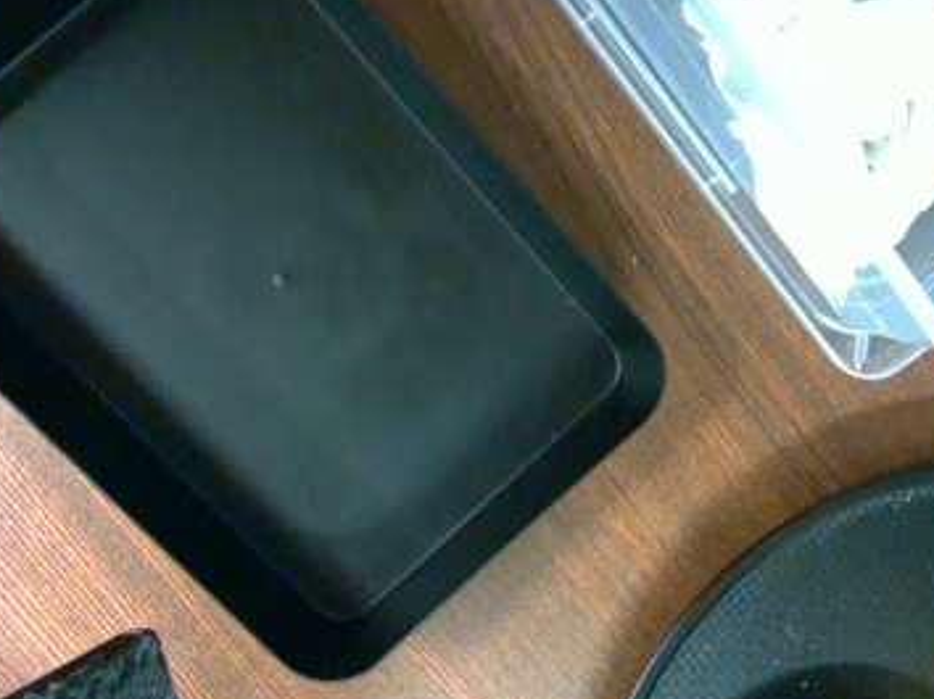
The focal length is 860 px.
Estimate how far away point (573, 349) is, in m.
0.369
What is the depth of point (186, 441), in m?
0.344
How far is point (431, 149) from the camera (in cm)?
35.1
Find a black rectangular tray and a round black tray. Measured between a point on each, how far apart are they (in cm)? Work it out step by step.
Black rectangular tray: pixel (146, 162), depth ≈ 33.3 cm
Round black tray: pixel (842, 637), depth ≈ 39.7 cm
Difference across the image ≈ 35.6 cm
Depth difference = 39.7 - 33.3 = 6.4 cm
Total distance = sqrt(difference across the image^2 + depth difference^2) = sqrt(35.6^2 + 6.4^2) = 36.2 cm
